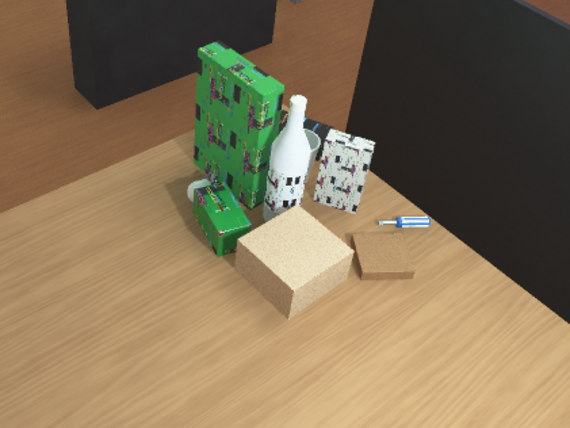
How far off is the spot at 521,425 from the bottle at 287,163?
0.62 metres

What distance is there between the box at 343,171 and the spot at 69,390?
0.68 metres

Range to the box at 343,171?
1.50 metres

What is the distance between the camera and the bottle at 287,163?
1.38 metres

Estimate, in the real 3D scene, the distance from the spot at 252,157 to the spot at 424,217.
0.39 metres

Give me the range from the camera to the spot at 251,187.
1.49 metres

